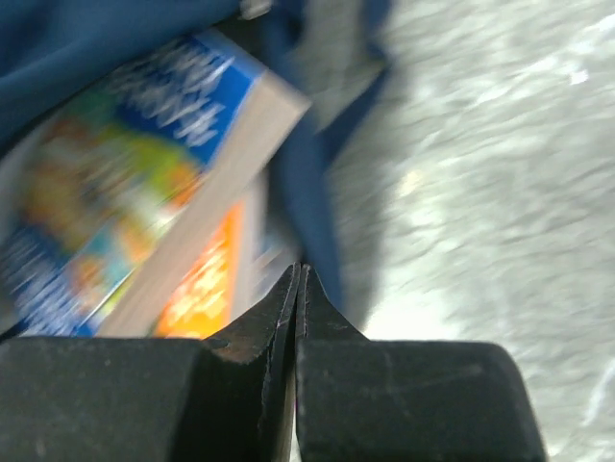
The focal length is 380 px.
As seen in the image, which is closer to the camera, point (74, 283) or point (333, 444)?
point (333, 444)

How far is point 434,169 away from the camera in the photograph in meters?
0.256

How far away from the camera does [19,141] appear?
204mm

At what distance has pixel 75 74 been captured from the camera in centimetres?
16.2

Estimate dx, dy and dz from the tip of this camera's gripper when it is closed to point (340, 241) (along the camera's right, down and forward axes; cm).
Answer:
(2.5, -0.9, 14.2)

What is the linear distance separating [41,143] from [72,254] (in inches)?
2.53

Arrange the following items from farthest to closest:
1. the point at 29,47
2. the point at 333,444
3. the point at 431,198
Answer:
1. the point at 431,198
2. the point at 29,47
3. the point at 333,444

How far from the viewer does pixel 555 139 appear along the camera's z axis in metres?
0.223

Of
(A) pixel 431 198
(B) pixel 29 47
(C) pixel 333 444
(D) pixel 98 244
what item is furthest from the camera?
(A) pixel 431 198

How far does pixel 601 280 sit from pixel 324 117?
0.691 feet

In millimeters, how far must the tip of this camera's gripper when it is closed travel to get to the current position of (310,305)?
49

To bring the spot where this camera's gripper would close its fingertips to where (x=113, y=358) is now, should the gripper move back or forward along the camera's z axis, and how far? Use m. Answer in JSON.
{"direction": "back", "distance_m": 0.116}

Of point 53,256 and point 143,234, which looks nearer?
point 143,234

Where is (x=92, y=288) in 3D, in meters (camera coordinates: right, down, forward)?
(-0.123, 0.033, 0.206)

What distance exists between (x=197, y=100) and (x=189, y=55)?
0.022 meters

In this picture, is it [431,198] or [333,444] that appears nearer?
[333,444]

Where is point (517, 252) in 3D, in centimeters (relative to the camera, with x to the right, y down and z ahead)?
(12.6, 1.5, 23.4)

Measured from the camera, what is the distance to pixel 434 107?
0.838ft

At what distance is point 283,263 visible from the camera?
210mm

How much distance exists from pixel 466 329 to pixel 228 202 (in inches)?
6.92

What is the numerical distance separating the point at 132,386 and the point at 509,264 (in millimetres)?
247

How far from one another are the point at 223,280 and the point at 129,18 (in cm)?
12.9

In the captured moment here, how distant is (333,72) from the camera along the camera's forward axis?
289mm

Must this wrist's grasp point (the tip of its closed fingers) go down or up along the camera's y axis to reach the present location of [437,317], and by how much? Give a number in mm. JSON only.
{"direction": "down", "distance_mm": 42}

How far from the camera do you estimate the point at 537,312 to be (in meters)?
0.229

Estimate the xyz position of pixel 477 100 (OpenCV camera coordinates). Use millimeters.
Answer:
(105, -83, 243)

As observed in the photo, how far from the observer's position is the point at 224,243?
19.2 centimetres
